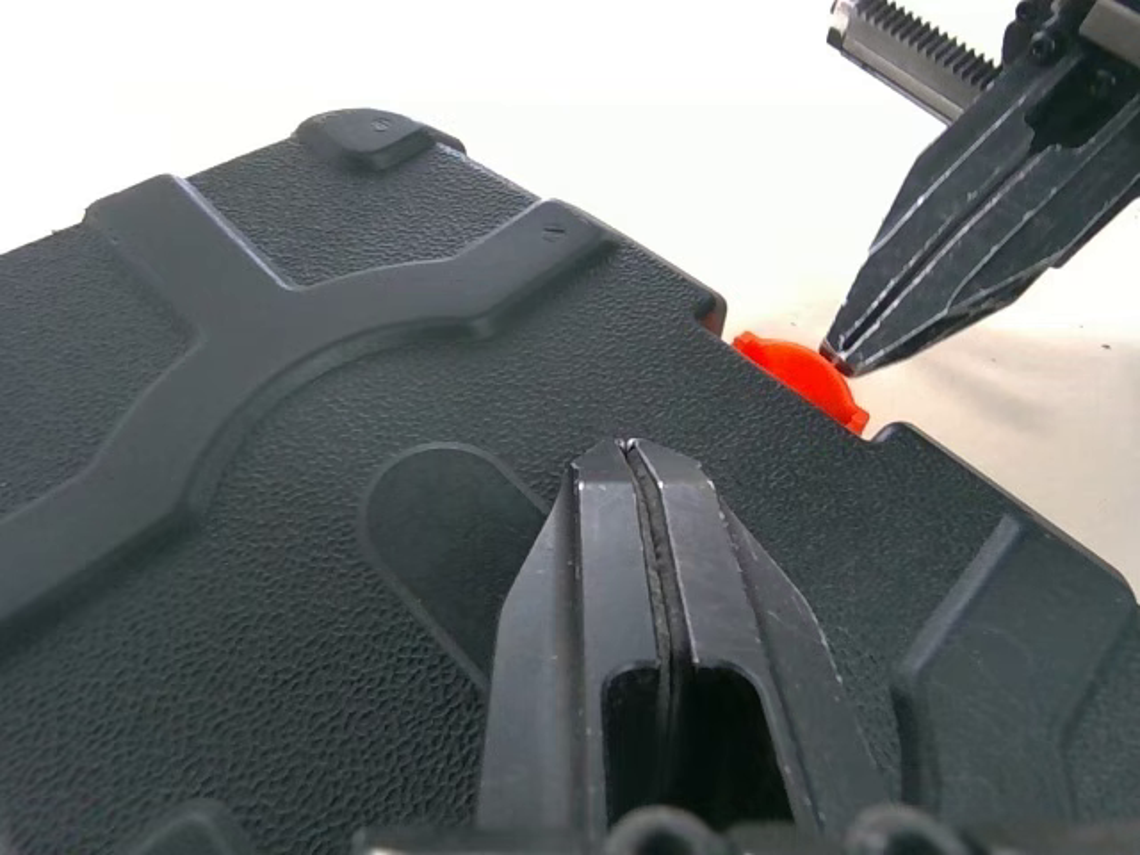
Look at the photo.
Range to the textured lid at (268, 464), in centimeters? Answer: 10.5 centimeters.
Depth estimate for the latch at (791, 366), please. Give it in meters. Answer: 0.126 meters.
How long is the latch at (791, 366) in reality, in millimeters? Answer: 27 millimeters.
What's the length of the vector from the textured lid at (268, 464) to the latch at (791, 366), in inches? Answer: 3.5 inches.
